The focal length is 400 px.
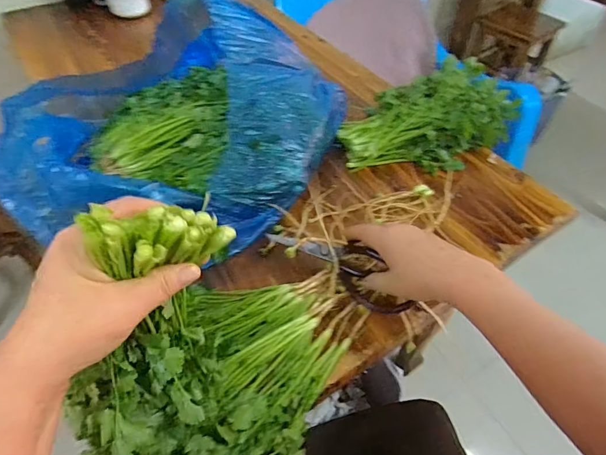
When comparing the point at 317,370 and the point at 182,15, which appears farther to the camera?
the point at 182,15

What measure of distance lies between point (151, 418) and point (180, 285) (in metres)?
0.130

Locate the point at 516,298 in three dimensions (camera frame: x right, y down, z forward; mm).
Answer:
(178, 59, 322)

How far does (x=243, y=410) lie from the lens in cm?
36.4

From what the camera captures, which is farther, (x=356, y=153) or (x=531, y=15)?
(x=531, y=15)

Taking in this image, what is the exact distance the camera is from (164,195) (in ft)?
1.639

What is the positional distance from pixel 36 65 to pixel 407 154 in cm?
76.7

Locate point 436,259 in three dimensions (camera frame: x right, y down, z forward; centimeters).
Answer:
(12.5, 3.0, 36.7)

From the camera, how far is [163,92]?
647mm

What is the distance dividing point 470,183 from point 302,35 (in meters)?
0.555

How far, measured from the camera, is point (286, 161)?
0.515 metres

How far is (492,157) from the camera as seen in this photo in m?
0.619

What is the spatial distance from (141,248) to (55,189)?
33.6cm

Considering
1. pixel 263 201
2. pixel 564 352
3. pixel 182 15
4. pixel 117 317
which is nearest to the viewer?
pixel 117 317

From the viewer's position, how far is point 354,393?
3.261 ft

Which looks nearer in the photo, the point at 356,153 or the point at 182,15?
the point at 356,153

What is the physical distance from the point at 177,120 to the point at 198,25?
0.258 metres

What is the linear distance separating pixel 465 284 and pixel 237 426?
24.0 cm

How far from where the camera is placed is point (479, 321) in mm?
342

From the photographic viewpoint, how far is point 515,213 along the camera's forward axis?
55.2cm

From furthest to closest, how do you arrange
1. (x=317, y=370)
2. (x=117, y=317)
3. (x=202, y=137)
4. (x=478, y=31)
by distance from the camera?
(x=478, y=31) > (x=202, y=137) > (x=317, y=370) > (x=117, y=317)

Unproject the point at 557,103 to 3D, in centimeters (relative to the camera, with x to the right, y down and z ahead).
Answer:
(106.0, -51.5, 161.0)

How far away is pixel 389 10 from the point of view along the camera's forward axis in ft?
4.282
